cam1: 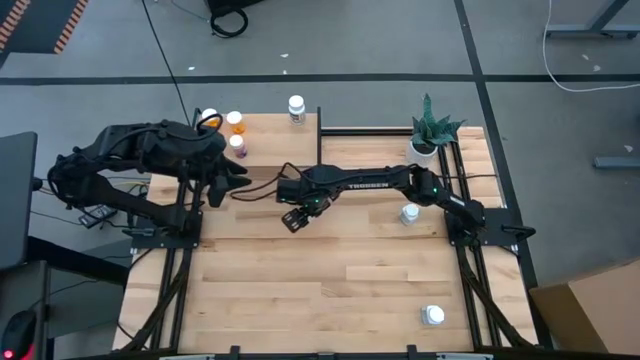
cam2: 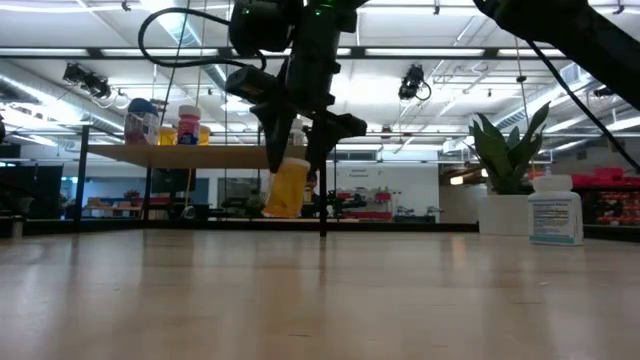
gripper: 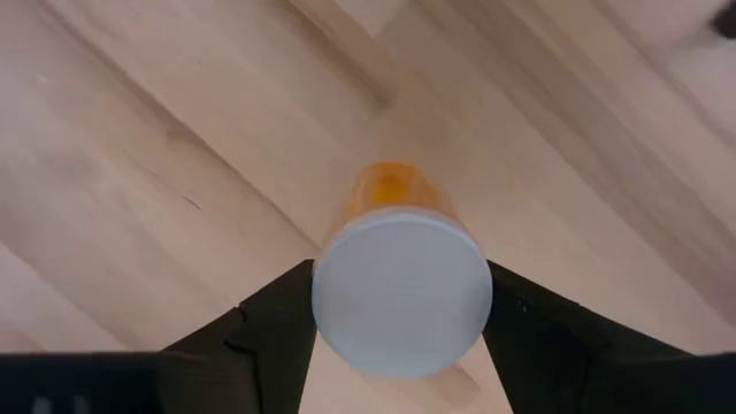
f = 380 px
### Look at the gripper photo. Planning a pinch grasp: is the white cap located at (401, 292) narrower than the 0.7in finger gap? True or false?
false

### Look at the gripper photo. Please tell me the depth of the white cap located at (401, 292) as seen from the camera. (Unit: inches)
3.5

